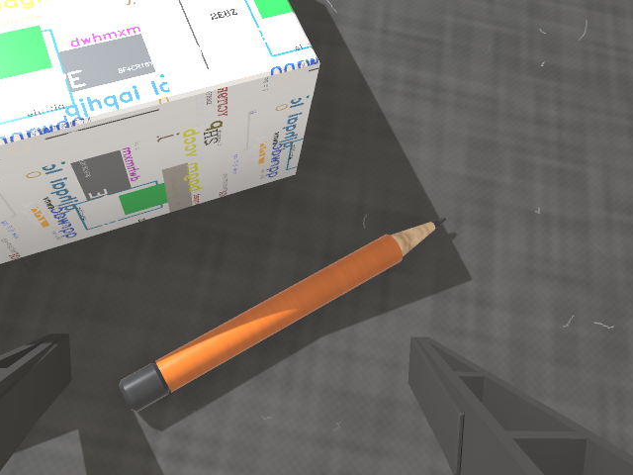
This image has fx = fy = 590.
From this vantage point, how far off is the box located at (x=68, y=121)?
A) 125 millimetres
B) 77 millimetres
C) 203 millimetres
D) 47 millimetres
A
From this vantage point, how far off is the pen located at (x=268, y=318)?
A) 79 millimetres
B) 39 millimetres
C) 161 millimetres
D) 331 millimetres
C
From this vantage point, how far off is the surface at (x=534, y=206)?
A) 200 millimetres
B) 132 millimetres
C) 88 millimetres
A
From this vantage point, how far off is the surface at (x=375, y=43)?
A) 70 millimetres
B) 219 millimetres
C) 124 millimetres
B
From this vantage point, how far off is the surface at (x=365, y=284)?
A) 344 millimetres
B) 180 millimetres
B
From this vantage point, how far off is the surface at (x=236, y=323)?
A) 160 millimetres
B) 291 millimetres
A
